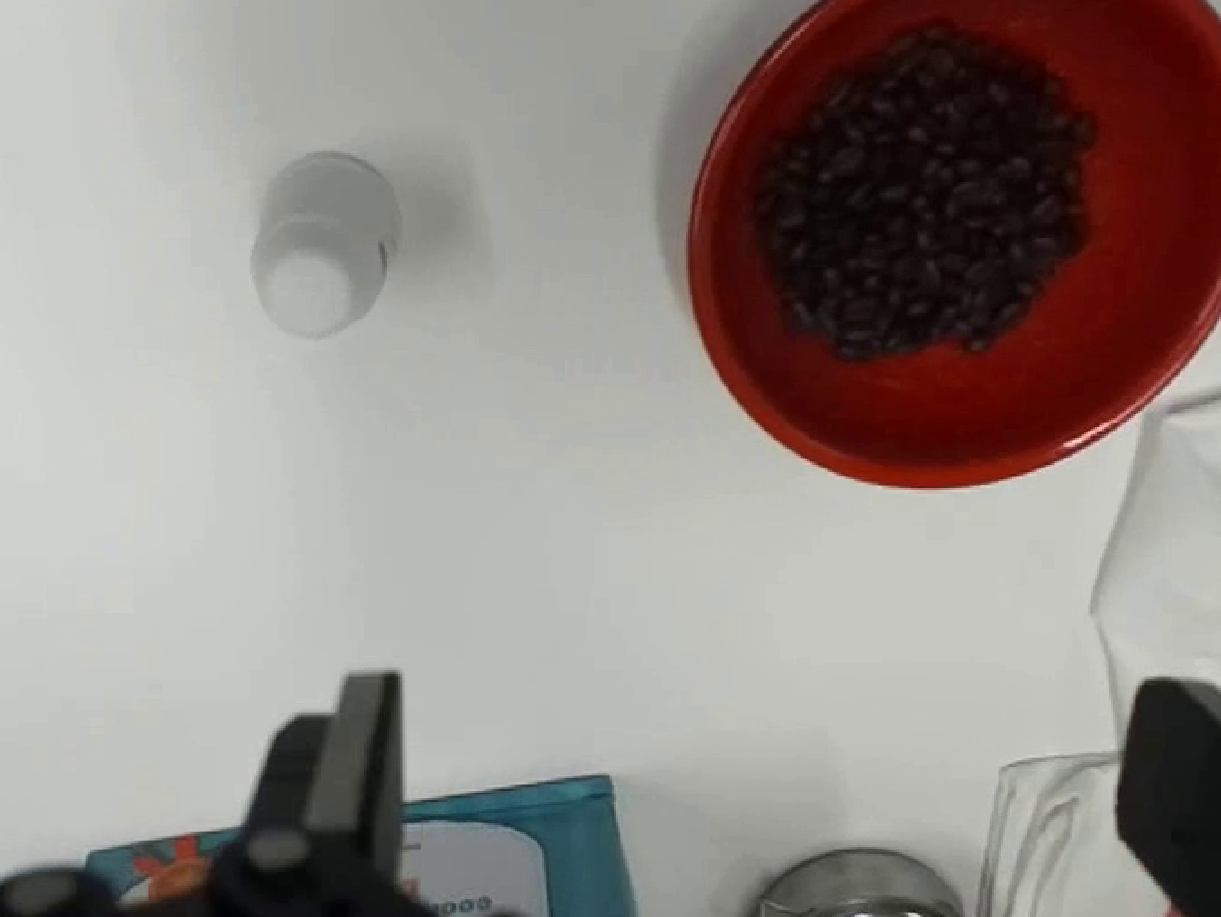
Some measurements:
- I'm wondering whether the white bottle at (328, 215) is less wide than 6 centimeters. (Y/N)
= Y.
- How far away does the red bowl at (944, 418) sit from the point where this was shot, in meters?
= 0.429
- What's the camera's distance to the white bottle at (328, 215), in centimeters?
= 37.6
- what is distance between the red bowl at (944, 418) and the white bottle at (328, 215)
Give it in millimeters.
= 206
